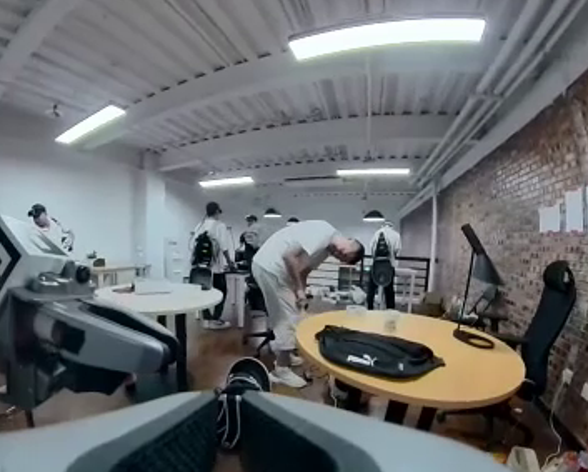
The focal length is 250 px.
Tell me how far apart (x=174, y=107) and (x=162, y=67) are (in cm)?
46.9

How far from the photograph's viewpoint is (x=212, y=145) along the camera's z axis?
13.921ft

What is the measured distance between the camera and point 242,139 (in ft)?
13.426

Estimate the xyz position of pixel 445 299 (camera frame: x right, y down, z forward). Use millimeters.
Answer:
(2748, 1040, 4284)

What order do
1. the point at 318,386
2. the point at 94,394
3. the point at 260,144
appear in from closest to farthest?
the point at 94,394 < the point at 318,386 < the point at 260,144

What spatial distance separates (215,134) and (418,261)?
178.25 inches

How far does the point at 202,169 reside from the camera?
5.193 metres

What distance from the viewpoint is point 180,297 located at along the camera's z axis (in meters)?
1.528

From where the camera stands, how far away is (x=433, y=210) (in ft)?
17.182

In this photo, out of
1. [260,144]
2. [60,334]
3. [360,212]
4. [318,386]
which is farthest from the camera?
[360,212]

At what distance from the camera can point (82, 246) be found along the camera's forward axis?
10.515ft

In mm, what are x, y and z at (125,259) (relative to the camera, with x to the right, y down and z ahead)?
(-3204, 385, 4094)

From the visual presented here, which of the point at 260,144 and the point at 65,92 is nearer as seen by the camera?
the point at 65,92

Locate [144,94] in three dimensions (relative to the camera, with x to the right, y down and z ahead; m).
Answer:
(-1.778, -1.879, 2.646)

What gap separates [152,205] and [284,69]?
367.1 cm

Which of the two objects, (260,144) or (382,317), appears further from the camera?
(260,144)

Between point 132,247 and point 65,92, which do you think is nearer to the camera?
point 65,92

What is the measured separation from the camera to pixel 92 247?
339.4 cm

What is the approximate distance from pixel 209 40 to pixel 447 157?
11.841 ft

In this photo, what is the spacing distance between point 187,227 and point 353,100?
3.980 m

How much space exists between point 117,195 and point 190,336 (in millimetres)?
3140

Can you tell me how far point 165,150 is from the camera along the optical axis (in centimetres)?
453.6

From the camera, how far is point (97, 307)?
0.568ft
